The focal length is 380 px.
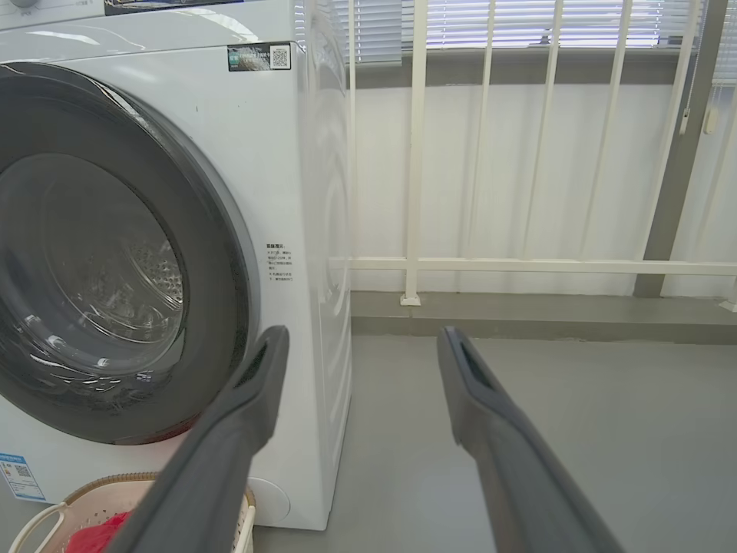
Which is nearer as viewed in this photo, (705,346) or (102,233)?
(102,233)

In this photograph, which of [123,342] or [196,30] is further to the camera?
[123,342]

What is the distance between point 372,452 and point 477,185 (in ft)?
3.281

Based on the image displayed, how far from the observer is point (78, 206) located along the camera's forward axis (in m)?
0.496

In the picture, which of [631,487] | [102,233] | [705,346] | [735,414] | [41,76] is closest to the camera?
[41,76]

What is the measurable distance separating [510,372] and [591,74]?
1021mm

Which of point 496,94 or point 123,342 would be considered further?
point 496,94

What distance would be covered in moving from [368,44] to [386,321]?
0.931 metres

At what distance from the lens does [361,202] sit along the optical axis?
143.2 cm

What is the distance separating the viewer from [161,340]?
53.7 cm

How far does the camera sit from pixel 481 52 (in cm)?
127.8

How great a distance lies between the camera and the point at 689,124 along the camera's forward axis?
1.329 m

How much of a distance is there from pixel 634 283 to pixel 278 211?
1574 millimetres

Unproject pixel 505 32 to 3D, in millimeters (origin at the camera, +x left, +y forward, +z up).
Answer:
(-438, 1285, 783)

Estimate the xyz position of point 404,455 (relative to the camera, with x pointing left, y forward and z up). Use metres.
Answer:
(-0.079, 0.809, -0.397)

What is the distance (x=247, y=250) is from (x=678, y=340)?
1518mm

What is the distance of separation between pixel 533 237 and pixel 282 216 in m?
1.248

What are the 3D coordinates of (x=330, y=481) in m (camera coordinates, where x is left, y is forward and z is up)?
(0.069, 0.647, -0.370)

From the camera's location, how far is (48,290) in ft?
1.833

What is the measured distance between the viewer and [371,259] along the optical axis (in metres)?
1.465

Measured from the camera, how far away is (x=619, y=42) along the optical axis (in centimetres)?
128.6

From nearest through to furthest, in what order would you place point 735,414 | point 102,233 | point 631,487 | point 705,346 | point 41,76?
point 41,76 → point 102,233 → point 631,487 → point 735,414 → point 705,346

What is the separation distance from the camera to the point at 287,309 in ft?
1.582
